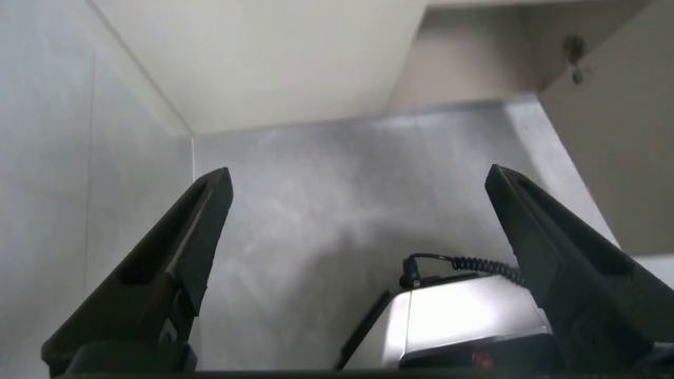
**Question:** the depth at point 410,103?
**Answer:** Its depth is about 73.4 cm.

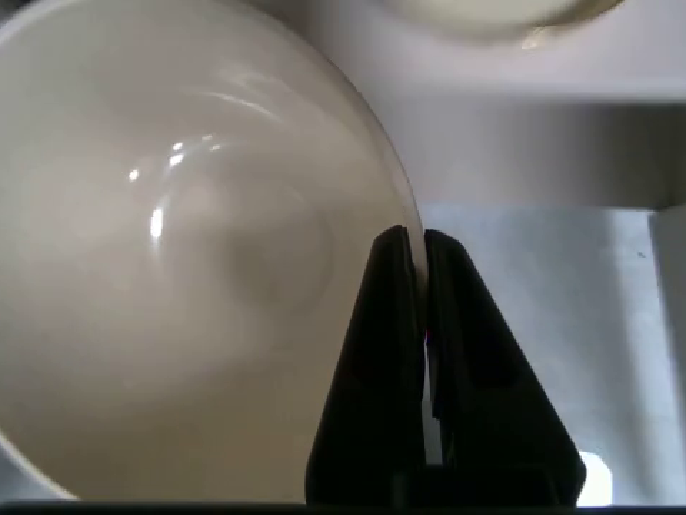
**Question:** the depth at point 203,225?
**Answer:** Its depth is about 18.9 cm.

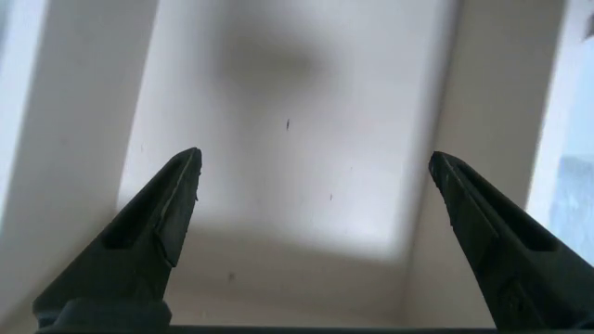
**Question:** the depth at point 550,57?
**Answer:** Its depth is about 20.6 cm.

